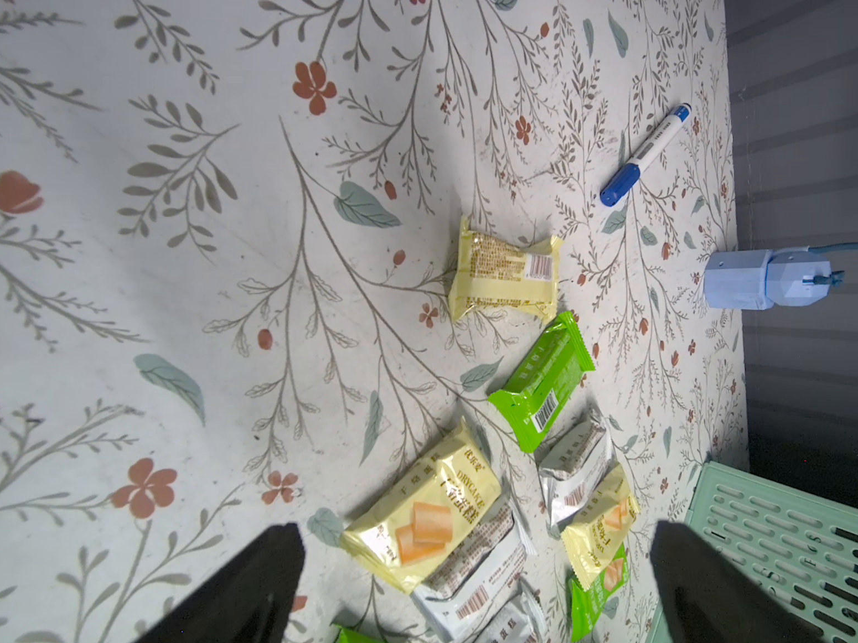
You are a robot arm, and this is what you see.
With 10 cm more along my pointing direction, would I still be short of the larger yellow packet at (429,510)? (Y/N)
N

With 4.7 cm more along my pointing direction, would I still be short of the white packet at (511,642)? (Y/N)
Y

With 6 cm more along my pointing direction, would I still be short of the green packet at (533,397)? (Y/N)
Y

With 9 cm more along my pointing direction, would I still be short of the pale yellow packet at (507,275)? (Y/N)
Y

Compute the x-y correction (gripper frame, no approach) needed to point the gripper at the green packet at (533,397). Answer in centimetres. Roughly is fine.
right 4 and down 5

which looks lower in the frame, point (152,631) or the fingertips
point (152,631)

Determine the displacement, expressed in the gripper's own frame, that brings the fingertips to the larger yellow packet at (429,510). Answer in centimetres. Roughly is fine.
left 2, down 8 and forward 7

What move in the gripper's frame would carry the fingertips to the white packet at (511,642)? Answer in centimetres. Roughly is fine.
right 3, down 20 and forward 7

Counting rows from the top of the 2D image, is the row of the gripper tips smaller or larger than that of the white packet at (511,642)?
smaller

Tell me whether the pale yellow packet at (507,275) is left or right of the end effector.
right

